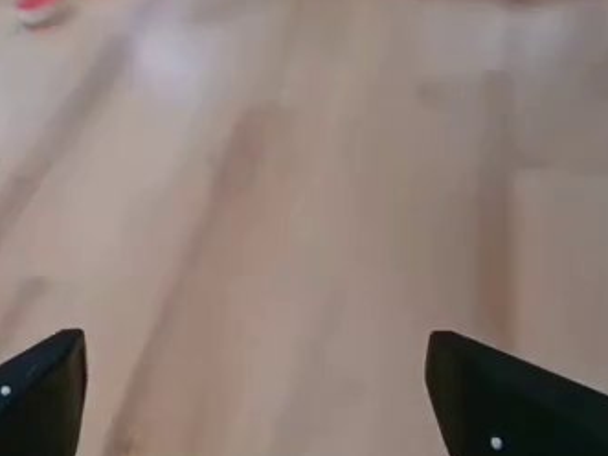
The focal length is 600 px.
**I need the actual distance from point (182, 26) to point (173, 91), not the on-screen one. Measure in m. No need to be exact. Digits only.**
0.09

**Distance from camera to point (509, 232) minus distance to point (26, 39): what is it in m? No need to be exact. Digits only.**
-0.23

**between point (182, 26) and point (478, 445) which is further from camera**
point (182, 26)

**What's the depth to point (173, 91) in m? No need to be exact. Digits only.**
0.37

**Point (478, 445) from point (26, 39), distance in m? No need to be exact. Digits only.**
0.50

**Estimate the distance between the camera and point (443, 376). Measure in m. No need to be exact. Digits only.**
0.11

